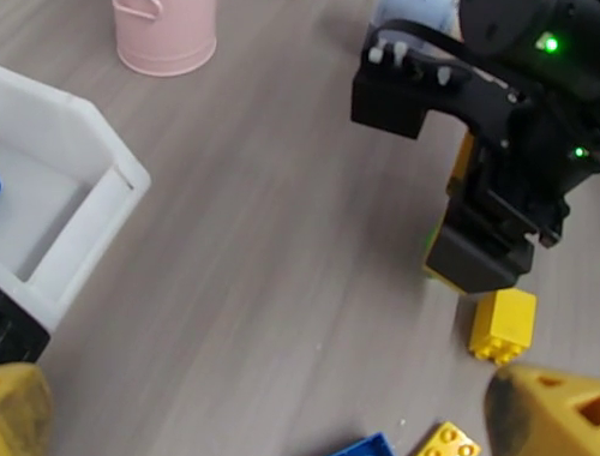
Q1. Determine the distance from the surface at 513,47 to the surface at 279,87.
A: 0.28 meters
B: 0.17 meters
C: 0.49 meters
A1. A

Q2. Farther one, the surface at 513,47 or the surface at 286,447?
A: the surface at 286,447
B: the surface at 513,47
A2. A

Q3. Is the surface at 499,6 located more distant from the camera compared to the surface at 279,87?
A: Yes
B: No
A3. B

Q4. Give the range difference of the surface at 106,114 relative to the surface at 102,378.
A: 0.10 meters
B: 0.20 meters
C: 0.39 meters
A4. A

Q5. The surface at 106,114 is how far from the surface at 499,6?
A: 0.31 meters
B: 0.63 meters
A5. A

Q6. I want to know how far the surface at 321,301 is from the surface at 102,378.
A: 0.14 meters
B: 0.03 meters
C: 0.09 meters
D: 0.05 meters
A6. A

